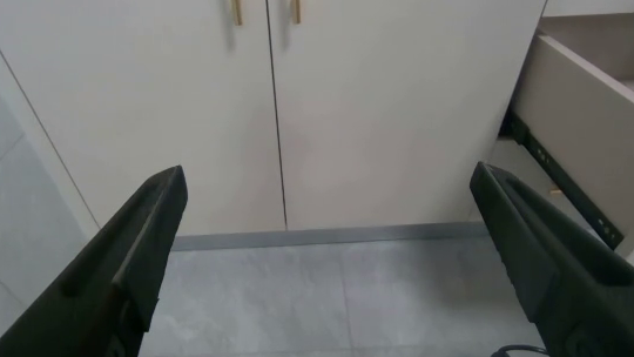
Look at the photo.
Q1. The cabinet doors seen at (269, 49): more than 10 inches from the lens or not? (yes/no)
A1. Yes.

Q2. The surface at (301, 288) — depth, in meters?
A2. About 0.846 meters.

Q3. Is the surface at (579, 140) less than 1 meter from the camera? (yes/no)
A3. Yes.

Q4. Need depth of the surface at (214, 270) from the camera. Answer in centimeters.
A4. About 87.5 centimeters.

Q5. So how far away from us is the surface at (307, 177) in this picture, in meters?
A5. About 0.742 meters.

